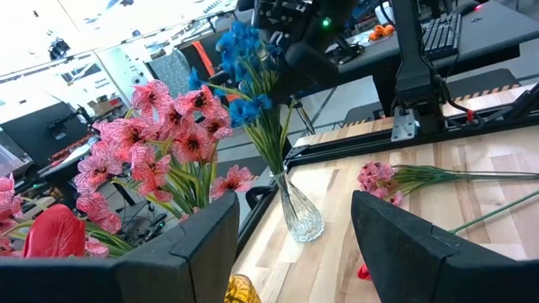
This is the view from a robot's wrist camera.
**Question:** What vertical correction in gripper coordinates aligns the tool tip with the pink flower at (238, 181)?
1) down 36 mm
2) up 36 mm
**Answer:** 1)

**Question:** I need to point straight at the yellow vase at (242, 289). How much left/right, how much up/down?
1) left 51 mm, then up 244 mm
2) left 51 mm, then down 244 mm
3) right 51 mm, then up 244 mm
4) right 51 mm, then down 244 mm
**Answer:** 2)

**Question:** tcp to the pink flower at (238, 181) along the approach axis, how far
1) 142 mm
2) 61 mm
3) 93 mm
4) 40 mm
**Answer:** 3)

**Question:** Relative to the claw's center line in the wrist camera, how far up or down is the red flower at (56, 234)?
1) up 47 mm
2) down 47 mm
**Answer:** 2)

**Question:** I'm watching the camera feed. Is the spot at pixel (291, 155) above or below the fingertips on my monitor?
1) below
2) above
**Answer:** 2)

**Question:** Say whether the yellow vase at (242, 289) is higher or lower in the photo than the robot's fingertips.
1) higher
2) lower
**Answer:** 2)

